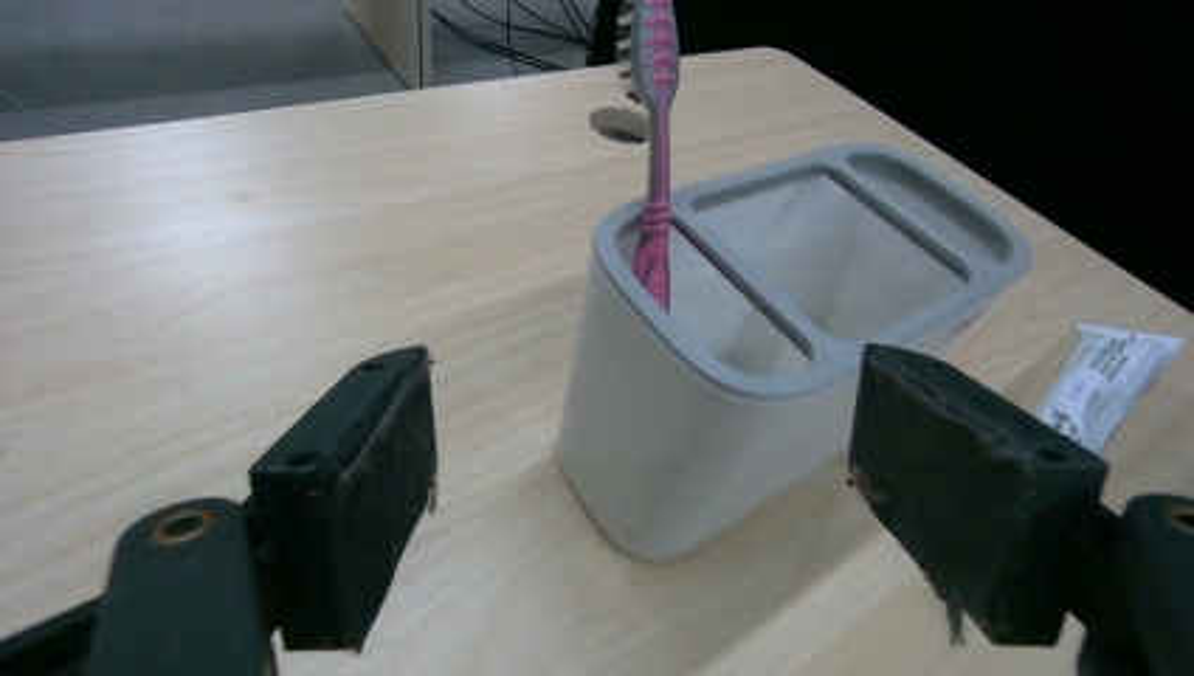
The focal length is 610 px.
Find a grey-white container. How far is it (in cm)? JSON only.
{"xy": [840, 252], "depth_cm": 25.5}
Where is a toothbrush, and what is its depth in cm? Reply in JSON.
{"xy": [649, 43], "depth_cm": 16.5}
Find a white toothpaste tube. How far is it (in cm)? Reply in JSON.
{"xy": [1116, 359], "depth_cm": 31.9}
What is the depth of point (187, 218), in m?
0.303
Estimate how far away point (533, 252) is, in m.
0.334
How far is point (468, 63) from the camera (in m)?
1.780
